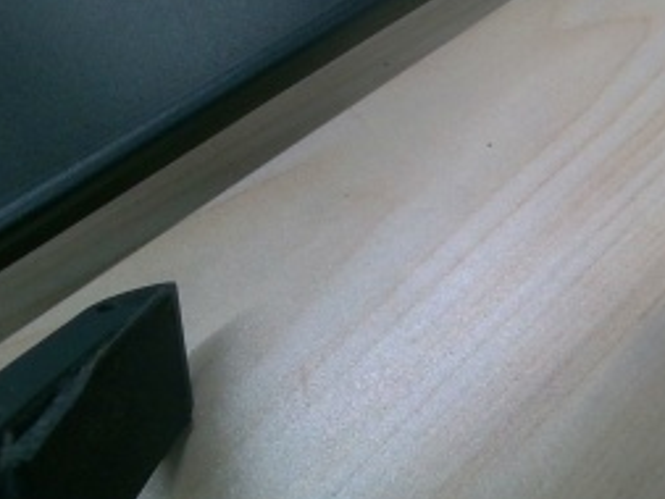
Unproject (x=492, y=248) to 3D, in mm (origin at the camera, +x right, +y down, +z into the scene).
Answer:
(35, 0, 122)

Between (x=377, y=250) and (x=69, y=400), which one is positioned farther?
(x=377, y=250)

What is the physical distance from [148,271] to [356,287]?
49mm

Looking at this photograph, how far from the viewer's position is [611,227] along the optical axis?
12.0cm

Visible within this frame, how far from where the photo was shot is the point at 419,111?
145 millimetres

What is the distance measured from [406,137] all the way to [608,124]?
0.163 feet

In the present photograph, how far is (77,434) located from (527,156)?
4.21 inches

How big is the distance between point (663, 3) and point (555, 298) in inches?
3.87

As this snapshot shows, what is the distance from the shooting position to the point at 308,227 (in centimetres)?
13.4

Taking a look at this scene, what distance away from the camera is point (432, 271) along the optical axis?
0.123 metres

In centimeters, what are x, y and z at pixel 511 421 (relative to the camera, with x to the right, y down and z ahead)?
(3.5, 3.4, 10.8)

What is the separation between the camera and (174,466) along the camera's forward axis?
0.097 meters

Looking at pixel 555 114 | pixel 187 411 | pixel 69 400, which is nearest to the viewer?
pixel 69 400

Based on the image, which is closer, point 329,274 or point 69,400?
point 69,400

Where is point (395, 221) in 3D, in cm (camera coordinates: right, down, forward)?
(1.5, -0.6, 13.0)

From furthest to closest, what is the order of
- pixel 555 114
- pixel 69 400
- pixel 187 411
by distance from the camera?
pixel 555 114, pixel 187 411, pixel 69 400

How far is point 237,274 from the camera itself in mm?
133

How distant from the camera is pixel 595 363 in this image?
10.6 cm

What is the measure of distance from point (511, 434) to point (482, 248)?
40 mm

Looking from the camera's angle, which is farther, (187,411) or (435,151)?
(435,151)

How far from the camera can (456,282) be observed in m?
0.120

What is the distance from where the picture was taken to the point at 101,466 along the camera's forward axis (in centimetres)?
7.3

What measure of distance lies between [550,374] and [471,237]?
3.4 centimetres
